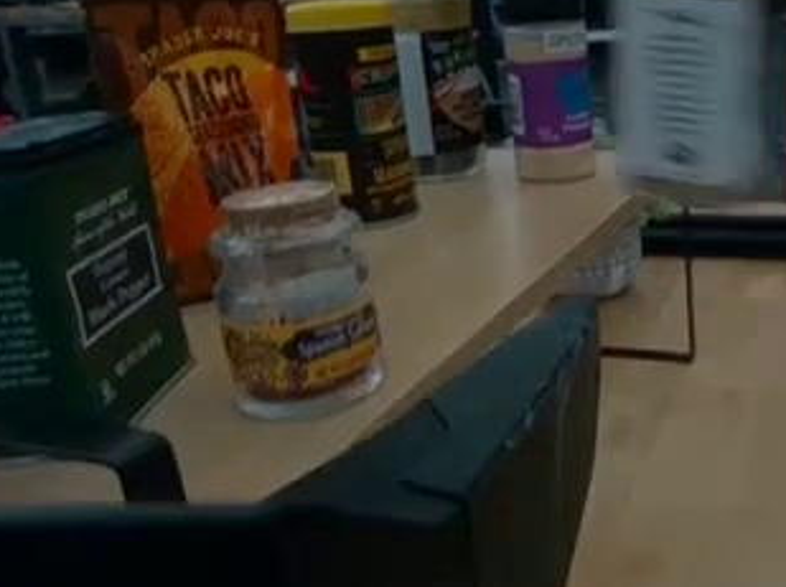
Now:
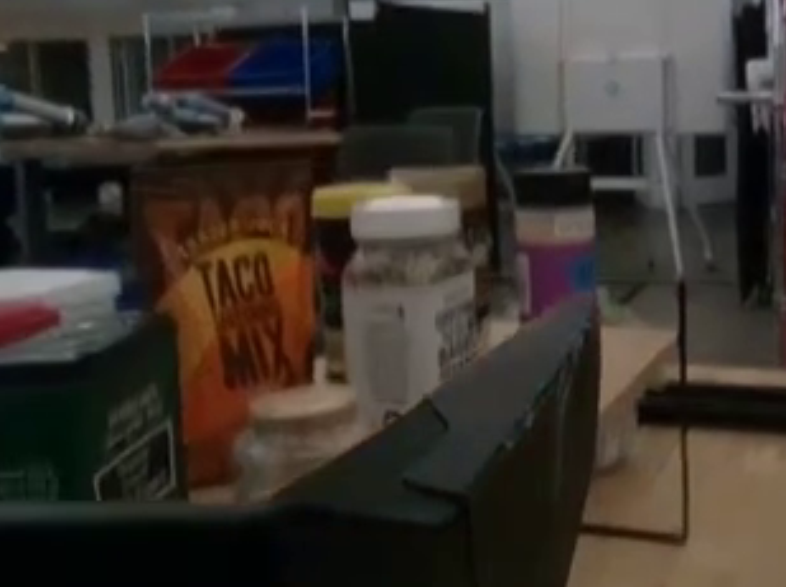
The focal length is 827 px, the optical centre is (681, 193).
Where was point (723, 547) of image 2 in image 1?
[730, 363]
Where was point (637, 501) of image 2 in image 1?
[644, 325]
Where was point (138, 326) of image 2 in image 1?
[99, 124]
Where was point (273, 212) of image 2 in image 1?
[240, 21]
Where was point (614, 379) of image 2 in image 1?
[613, 197]
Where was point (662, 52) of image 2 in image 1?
out of view
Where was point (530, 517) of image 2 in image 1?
on the gripper
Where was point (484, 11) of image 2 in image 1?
out of view
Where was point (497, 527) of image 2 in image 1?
on the gripper
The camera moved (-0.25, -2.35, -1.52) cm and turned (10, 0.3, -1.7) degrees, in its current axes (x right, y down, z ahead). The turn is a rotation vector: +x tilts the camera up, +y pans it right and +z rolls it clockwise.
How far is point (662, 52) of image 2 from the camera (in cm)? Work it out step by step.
Match in image 1: out of view, so can't triangulate
Depth ≈ 524.3 cm
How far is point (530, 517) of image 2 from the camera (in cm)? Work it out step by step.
Match in image 1: it moves with the camera, so can't triangulate
Depth ≈ 7.3 cm
